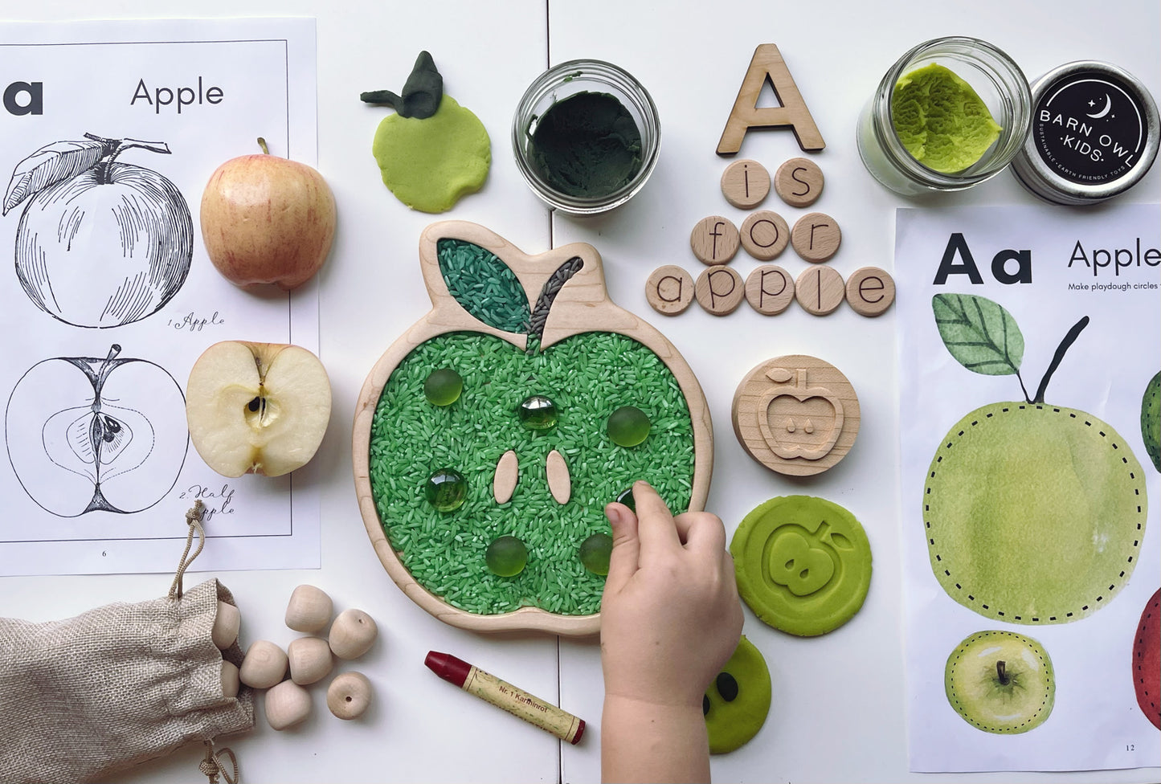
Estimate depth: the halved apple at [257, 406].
46.6 centimeters

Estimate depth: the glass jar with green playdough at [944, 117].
48.6 centimeters

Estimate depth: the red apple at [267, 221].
45.9 centimeters

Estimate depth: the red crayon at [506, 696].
47.5 centimeters

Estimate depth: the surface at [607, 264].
49.3 centimeters

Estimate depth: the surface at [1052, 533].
49.1 centimeters

